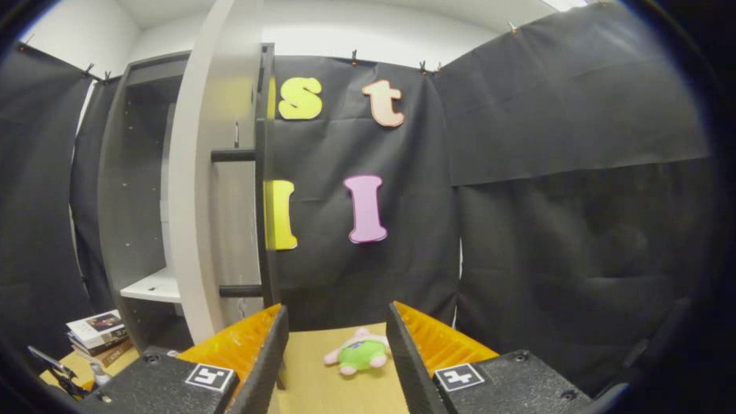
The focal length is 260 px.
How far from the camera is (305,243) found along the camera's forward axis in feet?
3.279

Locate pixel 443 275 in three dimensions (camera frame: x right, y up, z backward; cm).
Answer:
(36.9, -36.9, -114.3)

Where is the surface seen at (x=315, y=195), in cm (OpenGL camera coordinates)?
(-21.3, 5.2, -102.0)

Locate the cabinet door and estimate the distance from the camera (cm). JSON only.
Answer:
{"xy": [215, 180], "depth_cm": 14.7}

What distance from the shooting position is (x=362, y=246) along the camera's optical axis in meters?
1.070

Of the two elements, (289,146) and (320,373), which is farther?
(289,146)

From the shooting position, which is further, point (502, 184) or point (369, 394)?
point (502, 184)

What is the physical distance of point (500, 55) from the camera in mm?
745

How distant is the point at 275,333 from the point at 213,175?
11.5 cm

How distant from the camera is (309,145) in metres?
1.027

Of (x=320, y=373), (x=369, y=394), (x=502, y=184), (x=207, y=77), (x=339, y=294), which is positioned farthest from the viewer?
(x=339, y=294)

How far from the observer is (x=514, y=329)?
0.817 m

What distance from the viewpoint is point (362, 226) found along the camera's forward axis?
1068 mm

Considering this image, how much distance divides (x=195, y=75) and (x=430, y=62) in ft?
4.795

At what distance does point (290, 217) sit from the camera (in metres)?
0.985

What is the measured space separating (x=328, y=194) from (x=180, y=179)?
3.092 ft

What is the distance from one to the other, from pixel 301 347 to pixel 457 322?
2.620 ft

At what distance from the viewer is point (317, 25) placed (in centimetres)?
106.5
